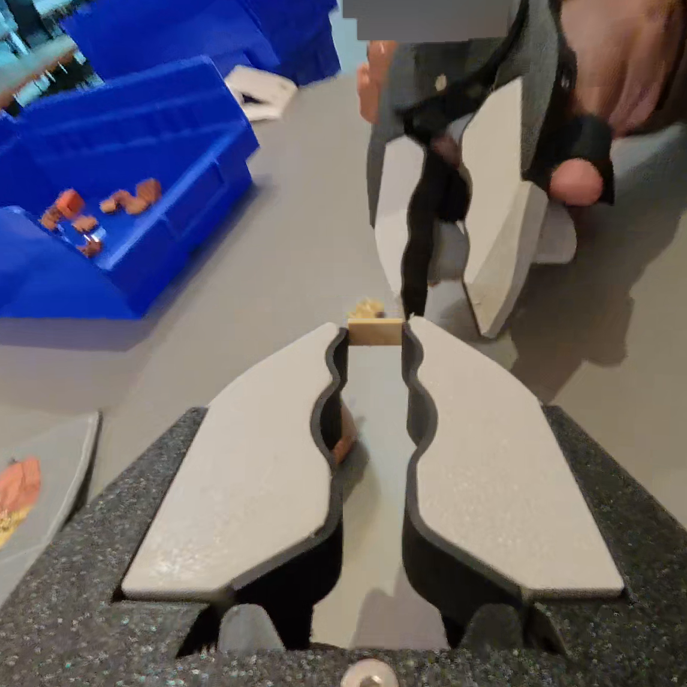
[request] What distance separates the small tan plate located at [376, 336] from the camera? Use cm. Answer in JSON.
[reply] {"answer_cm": 14}
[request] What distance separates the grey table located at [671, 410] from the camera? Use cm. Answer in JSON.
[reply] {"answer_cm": 18}
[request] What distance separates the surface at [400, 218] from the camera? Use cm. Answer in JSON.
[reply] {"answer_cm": 21}
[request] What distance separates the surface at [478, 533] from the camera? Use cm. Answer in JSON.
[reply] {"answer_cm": 7}
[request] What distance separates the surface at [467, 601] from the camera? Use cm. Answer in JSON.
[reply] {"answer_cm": 7}
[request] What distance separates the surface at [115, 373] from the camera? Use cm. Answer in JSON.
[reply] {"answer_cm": 33}
